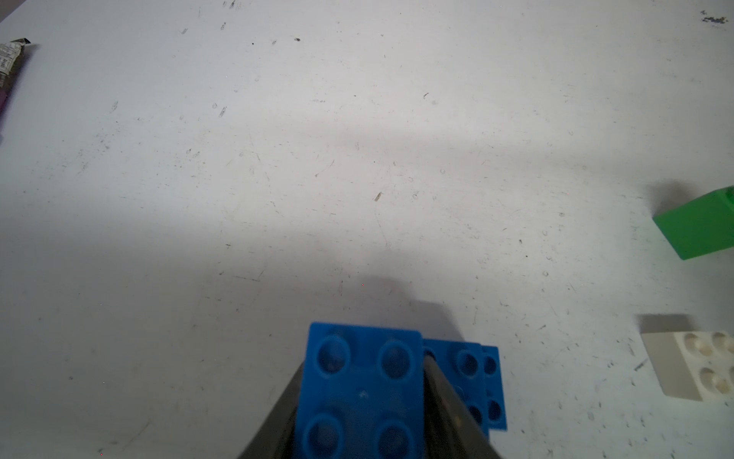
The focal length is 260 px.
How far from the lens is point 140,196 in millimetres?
194

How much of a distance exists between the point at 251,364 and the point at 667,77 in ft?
1.40

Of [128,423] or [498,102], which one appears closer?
[128,423]

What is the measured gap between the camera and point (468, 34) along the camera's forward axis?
0.891 ft

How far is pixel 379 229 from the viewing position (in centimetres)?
18.4

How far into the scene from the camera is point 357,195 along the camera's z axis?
7.65 inches

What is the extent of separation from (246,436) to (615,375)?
212 mm

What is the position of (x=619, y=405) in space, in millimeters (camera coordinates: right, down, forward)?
(143, 96, 145)

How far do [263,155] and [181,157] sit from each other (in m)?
0.07

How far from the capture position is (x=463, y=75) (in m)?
0.25

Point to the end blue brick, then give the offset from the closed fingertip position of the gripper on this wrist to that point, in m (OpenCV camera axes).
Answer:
(363,394), offset (-0.001, -0.010, -0.029)

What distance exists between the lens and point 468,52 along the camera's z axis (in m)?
0.26

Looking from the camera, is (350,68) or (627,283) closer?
(627,283)

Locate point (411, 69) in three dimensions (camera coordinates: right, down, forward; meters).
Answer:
(0.044, -0.140, 0.249)

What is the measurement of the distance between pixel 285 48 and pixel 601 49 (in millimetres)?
323

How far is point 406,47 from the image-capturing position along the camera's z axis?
0.26 m

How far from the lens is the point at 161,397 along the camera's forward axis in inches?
5.71

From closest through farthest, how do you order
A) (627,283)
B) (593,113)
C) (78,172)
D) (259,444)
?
1. (259,444)
2. (627,283)
3. (78,172)
4. (593,113)
